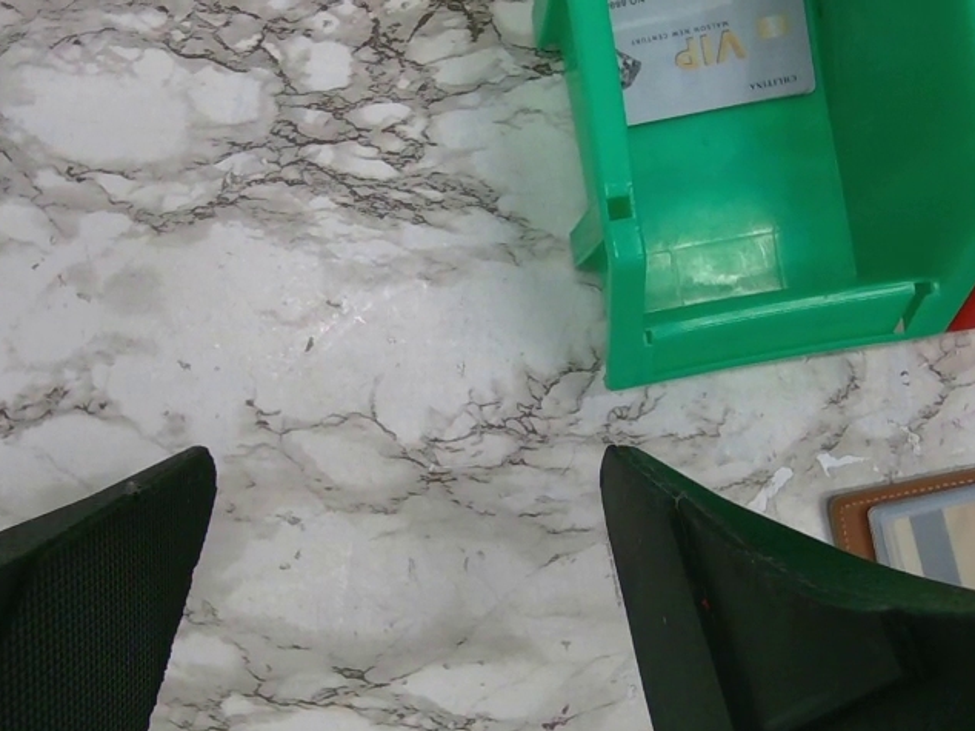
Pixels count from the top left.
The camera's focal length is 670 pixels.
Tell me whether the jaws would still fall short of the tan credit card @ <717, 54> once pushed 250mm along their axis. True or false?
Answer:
false
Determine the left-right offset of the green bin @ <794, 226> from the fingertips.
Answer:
14.9cm to the right
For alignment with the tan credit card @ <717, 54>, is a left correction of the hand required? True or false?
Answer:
false
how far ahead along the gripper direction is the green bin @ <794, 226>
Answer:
13.2cm
